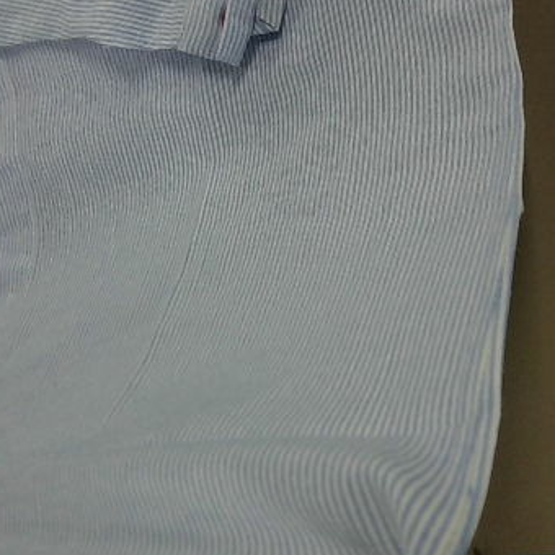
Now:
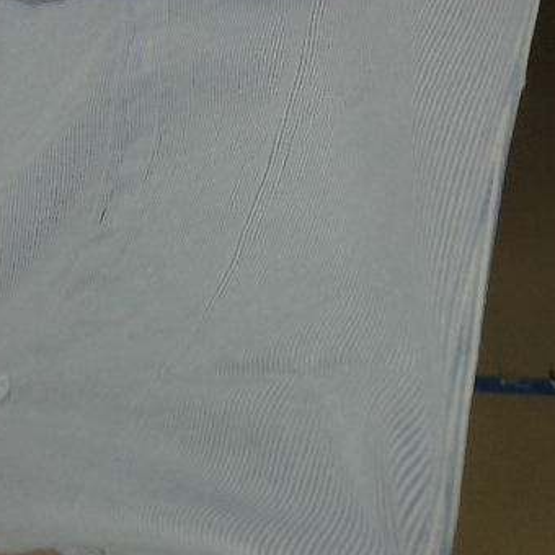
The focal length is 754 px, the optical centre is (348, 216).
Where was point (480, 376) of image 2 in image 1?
out of view
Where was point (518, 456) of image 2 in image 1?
out of view
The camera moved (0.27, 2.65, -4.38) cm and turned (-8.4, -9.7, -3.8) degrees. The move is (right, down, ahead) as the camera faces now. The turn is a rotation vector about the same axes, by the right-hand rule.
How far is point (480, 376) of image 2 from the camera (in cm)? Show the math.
In image 1: out of view, so can't triangulate
Depth by eye ≈ 42.3 cm
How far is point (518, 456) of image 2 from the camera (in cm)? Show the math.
In image 1: out of view, so can't triangulate
Depth by eye ≈ 42.6 cm
